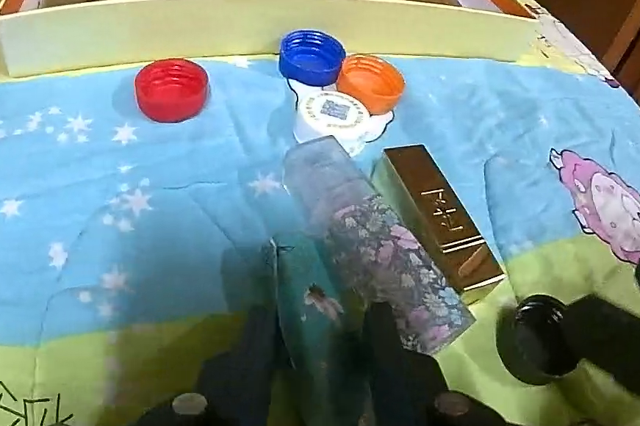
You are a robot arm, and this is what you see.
Q: Which direction, right or left from the camera's perspective, does the blue cap at (311, 56) travel if someone pushes it directly away from the red cap at (172, 90)?
A. left
B. right
A: B
Q: If I nudge the red cap at (172, 90) away from the orange cap at (370, 83), which way does it travel in the photo, right or left?
A. left
B. right
A: A
